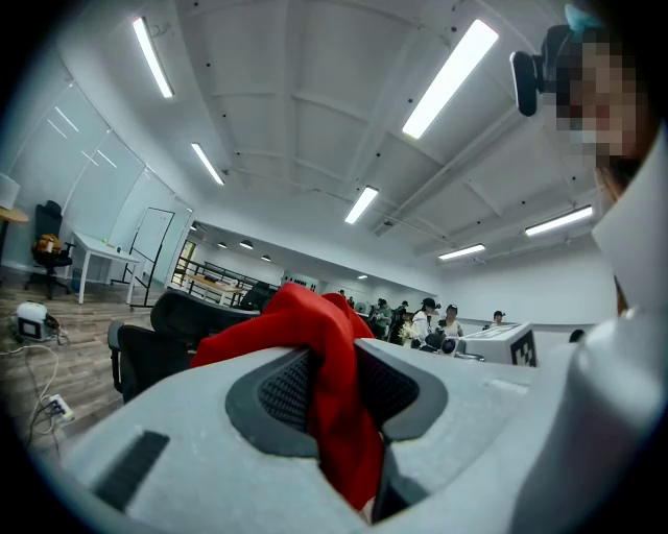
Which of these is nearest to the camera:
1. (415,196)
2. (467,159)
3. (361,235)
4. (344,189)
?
(467,159)

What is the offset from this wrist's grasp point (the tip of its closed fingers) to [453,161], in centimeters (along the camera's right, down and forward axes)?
(177.4, -160.3, 165.5)

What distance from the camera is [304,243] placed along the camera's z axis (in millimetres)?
4361

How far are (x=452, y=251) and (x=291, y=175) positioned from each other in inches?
173.54

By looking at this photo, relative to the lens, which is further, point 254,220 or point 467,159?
point 254,220

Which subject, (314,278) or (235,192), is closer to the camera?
(235,192)

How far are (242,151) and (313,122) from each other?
6.459 feet

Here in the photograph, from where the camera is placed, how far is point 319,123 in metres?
2.17

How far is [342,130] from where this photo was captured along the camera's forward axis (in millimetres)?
2231

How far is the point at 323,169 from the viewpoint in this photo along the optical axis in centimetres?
320.1

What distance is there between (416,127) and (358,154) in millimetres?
1571

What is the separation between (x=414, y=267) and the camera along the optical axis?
16.322 ft

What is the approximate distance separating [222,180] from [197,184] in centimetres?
147.8

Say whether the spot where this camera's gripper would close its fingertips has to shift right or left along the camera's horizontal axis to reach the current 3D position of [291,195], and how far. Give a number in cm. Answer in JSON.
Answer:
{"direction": "left", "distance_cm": 127.0}

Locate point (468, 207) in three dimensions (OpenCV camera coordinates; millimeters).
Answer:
(2822, -1215, 2623)

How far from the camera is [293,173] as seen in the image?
352.0 cm

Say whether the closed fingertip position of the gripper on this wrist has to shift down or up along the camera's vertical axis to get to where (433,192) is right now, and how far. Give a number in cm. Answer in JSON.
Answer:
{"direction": "up", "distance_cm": 143.2}

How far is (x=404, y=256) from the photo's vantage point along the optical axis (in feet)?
16.24

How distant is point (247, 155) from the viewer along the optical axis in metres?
3.11

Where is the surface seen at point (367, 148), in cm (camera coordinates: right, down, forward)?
(57.8, -199.1, 231.3)

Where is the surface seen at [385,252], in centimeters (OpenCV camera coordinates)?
(162.8, -36.8, 483.5)

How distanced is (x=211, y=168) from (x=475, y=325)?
7756 millimetres

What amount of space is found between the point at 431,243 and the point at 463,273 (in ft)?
5.21

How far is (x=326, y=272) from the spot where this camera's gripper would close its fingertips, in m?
5.58

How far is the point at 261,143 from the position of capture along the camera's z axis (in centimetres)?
273.1

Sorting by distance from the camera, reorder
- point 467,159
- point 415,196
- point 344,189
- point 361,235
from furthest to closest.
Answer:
point 361,235
point 344,189
point 415,196
point 467,159

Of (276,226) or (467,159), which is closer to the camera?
(467,159)
